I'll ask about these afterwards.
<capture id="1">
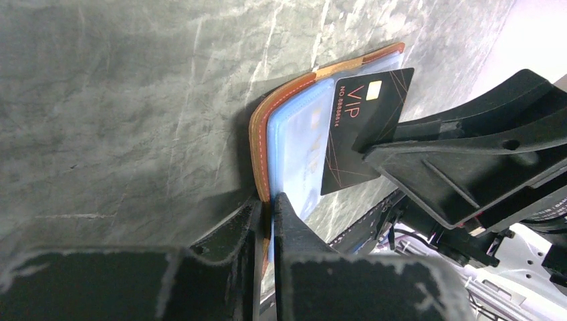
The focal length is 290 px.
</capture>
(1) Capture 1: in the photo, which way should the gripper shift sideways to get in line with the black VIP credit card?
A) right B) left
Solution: A
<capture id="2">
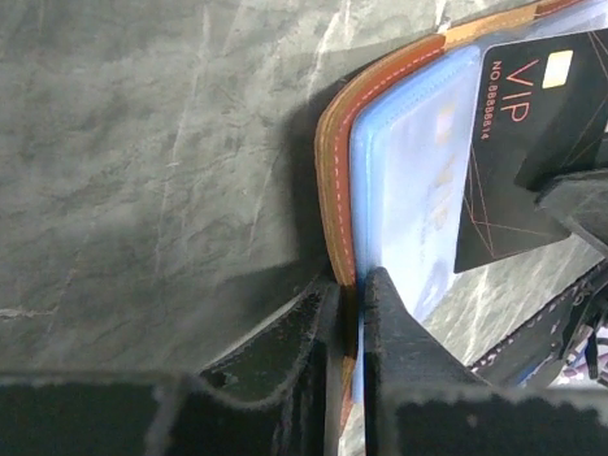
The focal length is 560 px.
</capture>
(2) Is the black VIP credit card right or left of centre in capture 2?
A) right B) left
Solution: A
